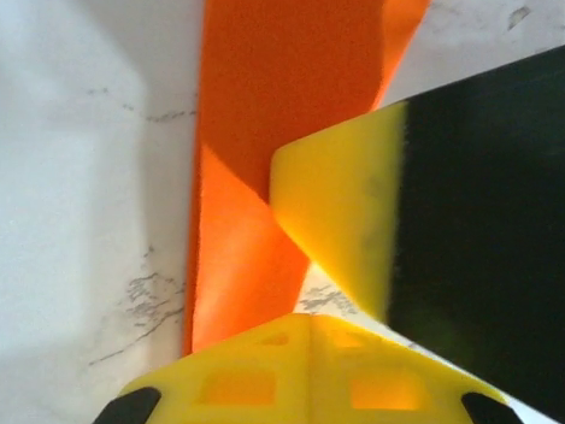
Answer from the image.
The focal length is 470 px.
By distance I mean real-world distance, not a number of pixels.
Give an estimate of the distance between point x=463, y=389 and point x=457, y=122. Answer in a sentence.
My estimate is 37 mm.
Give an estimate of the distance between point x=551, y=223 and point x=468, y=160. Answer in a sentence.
My estimate is 14 mm.
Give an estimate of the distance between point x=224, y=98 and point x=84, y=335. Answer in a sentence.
My estimate is 52 mm.
